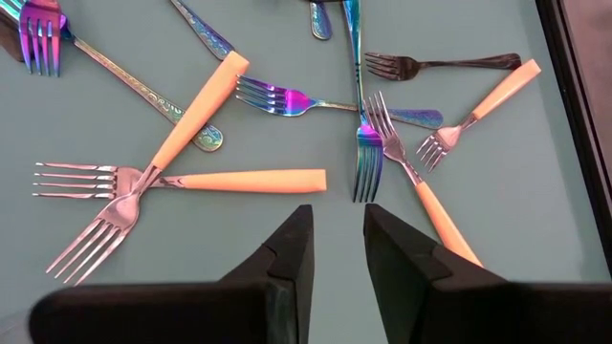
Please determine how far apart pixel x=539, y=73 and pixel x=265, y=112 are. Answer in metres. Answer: 0.328m
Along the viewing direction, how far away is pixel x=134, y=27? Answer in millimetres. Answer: 248mm
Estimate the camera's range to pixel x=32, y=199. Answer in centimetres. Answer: 21.1cm
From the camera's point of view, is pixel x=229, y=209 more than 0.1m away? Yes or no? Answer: yes
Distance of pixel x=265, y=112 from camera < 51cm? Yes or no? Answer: yes
